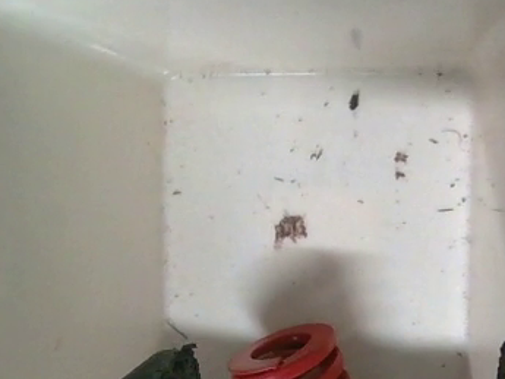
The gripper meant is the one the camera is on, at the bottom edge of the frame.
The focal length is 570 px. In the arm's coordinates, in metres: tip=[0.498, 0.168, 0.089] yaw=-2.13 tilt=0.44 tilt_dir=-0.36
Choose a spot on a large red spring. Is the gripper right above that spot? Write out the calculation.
Large red spring: pixel (290, 376)
Going straight down, the gripper lands at: (360, 281)
Error right in the image ≈ -0.015 m
Error up in the image ≈ -0.017 m
Image right, in the arm's axes = (cos(yaw), sin(yaw)) = (cos(-2.13), sin(-2.13)) = (-0.531, -0.848)
Image up, in the arm's axes = (-sin(yaw), cos(yaw)) = (0.848, -0.531)
Move = error right · image right + error up · image up = -0.015 · (-0.531, -0.848) + (-0.017) · (0.848, -0.531) = (-0.006, 0.022) m
Target = tip + move = (0.498, 0.168) + (-0.006, 0.022) = (0.492, 0.190) m
Length of the move = √((-0.006)² + 0.022²) = 0.023 m
Lined up (within 0.02 m)? 0.023 ≥ 0.02, so no
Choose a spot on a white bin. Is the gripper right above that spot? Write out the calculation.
White bin: pixel (152, 117)
Going straight down, the gripper lands at: (360, 281)
Error right in the image ≈ -0.059 m
Error up in the image ≈ 0.048 m
Image right, in the arm's axes = (cos(yaw), sin(yaw)) = (cos(-2.13), sin(-2.13)) = (-0.531, -0.848)
Image up, in the arm's axes = (-sin(yaw), cos(yaw)) = (0.848, -0.531)
Move = error right · image right + error up · image up = -0.059 · (-0.531, -0.848) + 0.048 · (0.848, -0.531) = (0.072, 0.025) m
Target = tip + move = (0.498, 0.168) + (0.072, 0.025) = (0.570, 0.193) m
Length of the move = √(0.072² + 0.025²) = 0.076 m
Lined up (within 0.02 m)? 0.076 ≥ 0.02, so no
